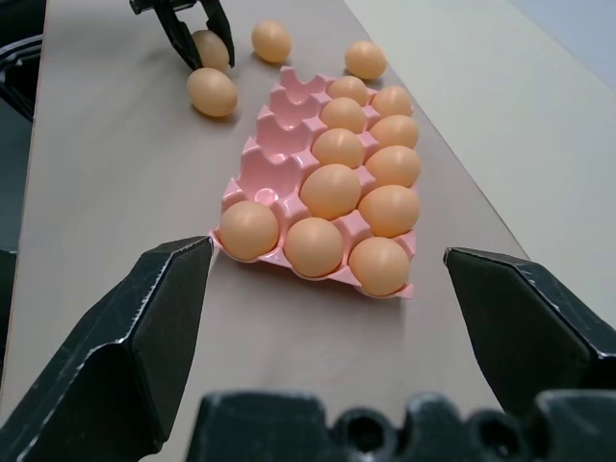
Question: Tell me the distance from the camera to pixel (527, 368). Report lengths in cm. Roughly is fine. Number only.
Answer: 7

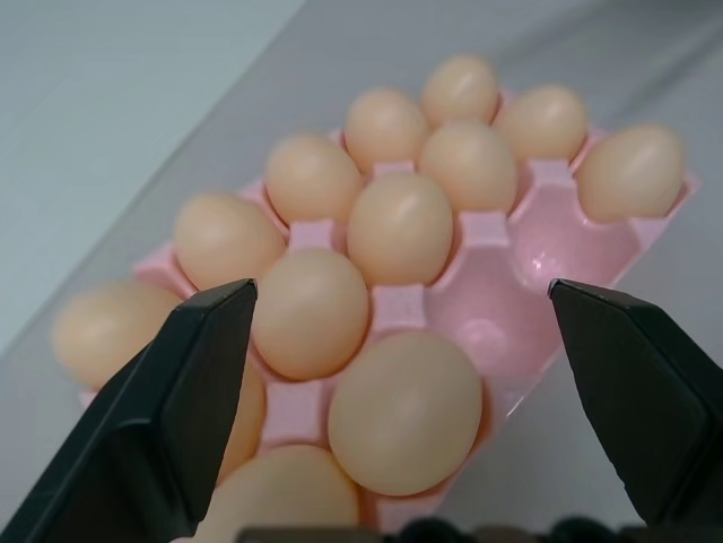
Question: Tell me the distance from the camera to pixel (472, 246). Report lengths in cm. Roughly is fine. Number only.
Answer: 16

